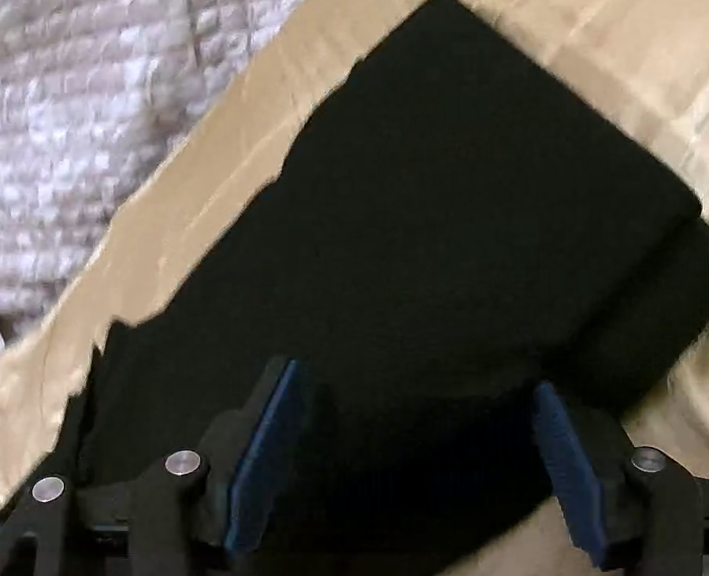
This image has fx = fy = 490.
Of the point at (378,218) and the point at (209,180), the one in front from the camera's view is the point at (378,218).
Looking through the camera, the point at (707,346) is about 89 millimetres away.
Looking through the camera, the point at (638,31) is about 120 millimetres away.
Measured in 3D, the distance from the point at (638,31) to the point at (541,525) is 150 millimetres.
